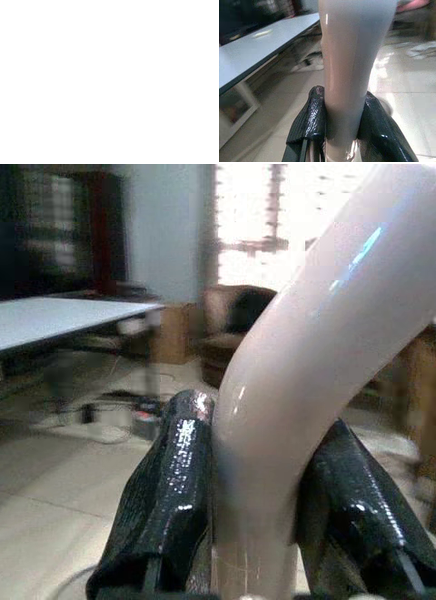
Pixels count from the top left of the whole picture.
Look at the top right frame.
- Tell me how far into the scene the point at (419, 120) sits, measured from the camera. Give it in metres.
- 0.881 m.
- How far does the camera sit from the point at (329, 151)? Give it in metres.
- 0.089 m.
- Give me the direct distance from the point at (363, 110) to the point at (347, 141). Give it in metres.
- 0.023 m.
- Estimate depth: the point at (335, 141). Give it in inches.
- 3.2 in.
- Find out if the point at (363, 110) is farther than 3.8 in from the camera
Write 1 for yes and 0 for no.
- 0
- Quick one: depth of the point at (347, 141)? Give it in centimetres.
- 8.0 cm.
